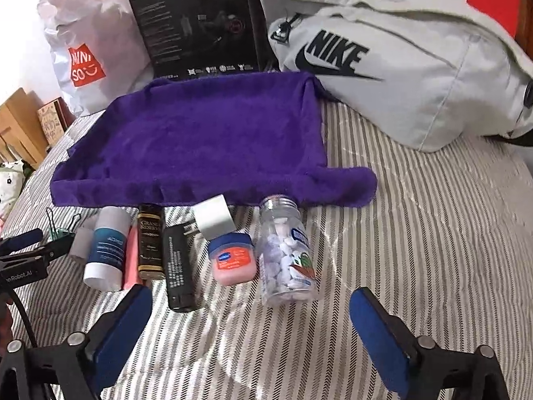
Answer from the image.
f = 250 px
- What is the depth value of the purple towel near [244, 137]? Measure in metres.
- 0.279 m
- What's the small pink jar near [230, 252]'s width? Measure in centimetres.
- 3.3 cm
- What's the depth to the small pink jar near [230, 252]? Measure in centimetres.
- 18.4 cm
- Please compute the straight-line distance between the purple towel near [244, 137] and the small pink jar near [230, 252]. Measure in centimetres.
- 15.3 cm
